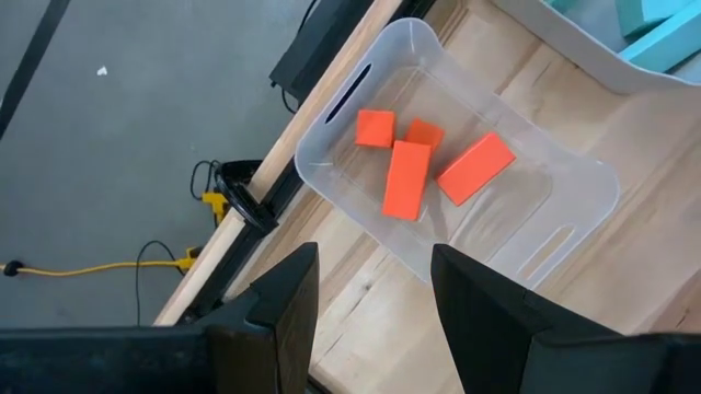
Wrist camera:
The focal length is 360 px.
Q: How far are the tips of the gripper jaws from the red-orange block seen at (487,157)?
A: 20.7 cm
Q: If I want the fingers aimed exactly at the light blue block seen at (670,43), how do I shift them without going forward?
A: 21.6 cm to the right / 7.5 cm up
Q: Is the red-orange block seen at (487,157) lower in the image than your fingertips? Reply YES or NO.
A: NO
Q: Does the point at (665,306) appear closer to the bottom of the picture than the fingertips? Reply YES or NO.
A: YES
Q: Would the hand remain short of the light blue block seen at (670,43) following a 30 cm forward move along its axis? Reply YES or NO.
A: NO
